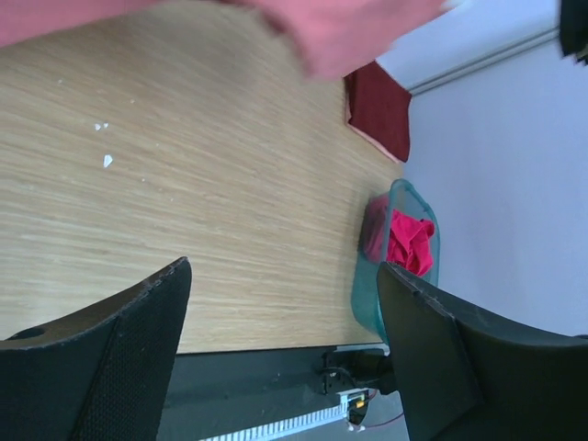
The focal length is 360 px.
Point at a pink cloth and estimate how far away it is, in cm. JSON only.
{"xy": [409, 243], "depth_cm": 77.7}
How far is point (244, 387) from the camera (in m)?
0.517
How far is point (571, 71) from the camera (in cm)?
80.3
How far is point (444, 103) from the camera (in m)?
1.008
